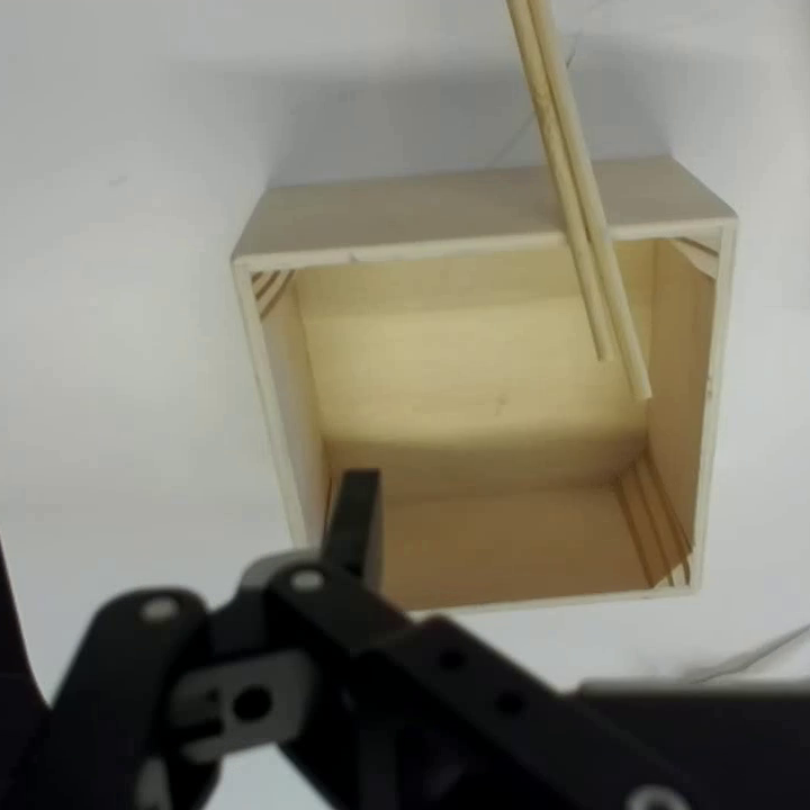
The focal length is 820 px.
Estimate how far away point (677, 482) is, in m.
0.28
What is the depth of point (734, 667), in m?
0.39
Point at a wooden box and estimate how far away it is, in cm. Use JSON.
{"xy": [432, 375], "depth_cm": 28.7}
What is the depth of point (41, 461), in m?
0.29
